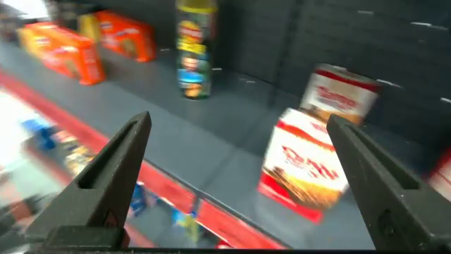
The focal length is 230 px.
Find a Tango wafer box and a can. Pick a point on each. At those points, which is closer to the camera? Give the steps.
Tango wafer box: pixel (303, 180), depth ≈ 31.2 cm
Can: pixel (196, 15), depth ≈ 41.4 cm
Depths: 31.2 < 41.4
Closer: Tango wafer box
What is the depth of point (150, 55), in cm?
66.2
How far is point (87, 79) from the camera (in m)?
0.540
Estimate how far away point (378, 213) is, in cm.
8.3
